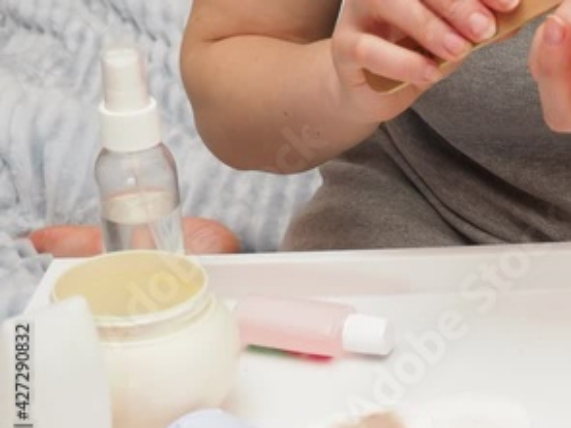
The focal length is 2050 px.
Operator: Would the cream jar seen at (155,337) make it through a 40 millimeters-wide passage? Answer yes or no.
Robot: no
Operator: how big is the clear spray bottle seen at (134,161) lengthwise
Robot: 118 millimeters
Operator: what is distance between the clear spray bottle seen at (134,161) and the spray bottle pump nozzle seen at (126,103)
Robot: 61 millimeters
